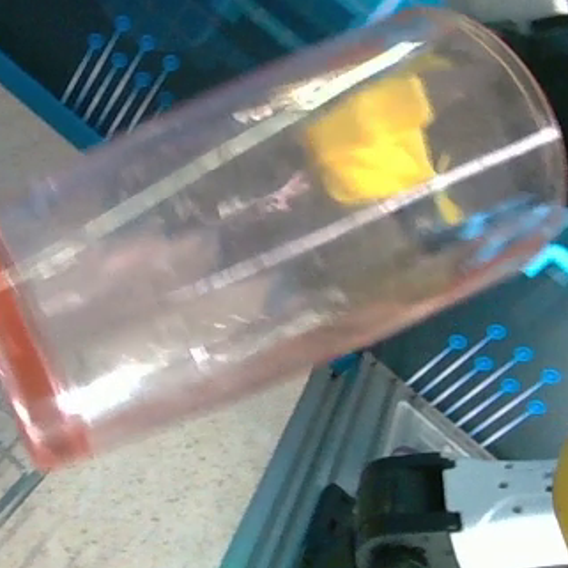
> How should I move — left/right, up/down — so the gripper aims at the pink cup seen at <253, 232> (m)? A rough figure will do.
right by 0.01 meters, up by 0.00 meters
